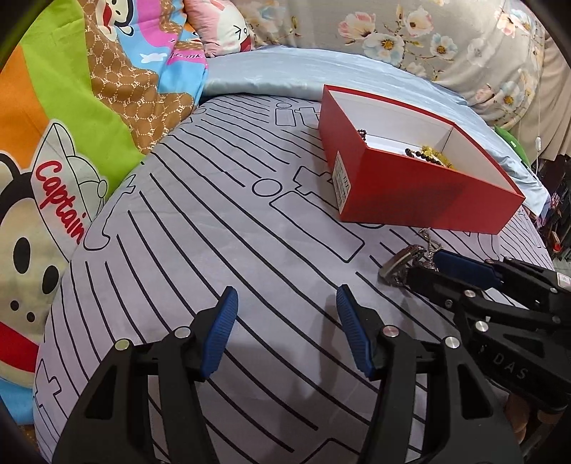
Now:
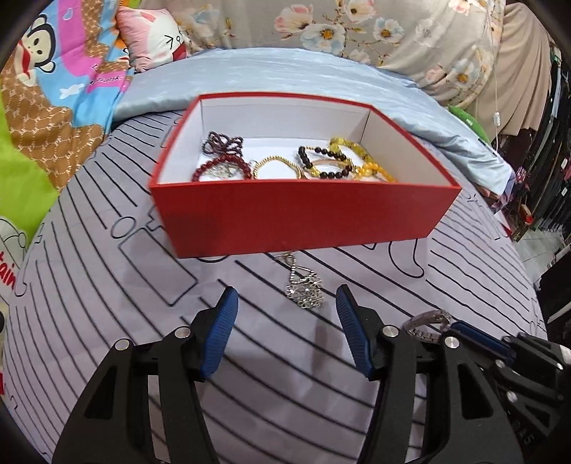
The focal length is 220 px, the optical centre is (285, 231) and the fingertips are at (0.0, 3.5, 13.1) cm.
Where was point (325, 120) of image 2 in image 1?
[416, 129]
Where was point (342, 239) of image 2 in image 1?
[452, 224]
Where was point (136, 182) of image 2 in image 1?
[264, 150]
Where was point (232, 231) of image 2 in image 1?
[389, 202]
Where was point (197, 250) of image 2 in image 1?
[362, 215]
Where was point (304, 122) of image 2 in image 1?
[400, 127]
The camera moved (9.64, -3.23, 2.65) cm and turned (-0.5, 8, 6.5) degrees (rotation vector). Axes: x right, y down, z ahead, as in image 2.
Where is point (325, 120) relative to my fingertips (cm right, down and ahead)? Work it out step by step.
In image 1: (416, 129)
Lens distortion: too large to triangulate
Depth by eye ≈ 26.1 cm
Right of the camera ≈ 5.3 cm
Down from the camera ≈ -14.7 cm
Offset = (right, down, depth) - fingertips = (5.3, -14.7, 26.1) - (0.0, 3.5, 13.1) = (5.3, -18.2, 13.0) cm
Would the fingertips close on that exact spot? no
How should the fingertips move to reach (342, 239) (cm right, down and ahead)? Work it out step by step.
In image 1: (452, 224)
Lens distortion: too large to triangulate
Depth by eye ≈ 16.2 cm
Right of the camera = (x - centre x) · depth / focal length = (342 - 285) · 16.2 / 220 = 4.2 cm
Down from the camera = (y - centre y) · depth / focal length = (239 - 231) · 16.2 / 220 = 0.6 cm
Offset = (right, down, depth) - fingertips = (4.2, 0.6, 16.2) - (0.0, 3.5, 13.1) = (4.2, -2.9, 3.1) cm
Would the fingertips close on that exact spot? no
